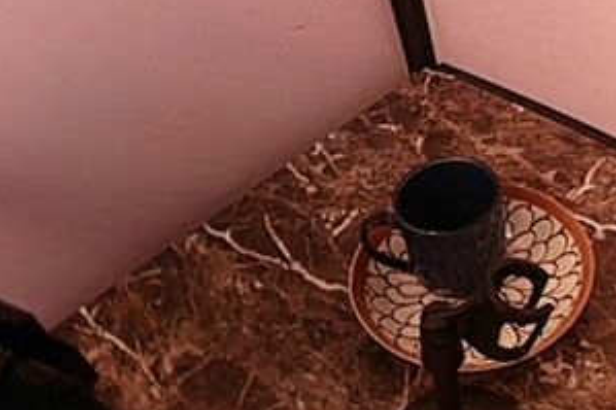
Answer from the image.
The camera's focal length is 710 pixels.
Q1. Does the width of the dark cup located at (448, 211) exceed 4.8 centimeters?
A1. yes

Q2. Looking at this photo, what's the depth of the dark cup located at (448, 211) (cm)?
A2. about 58.0 centimeters

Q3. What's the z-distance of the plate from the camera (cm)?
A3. about 56.1 centimeters

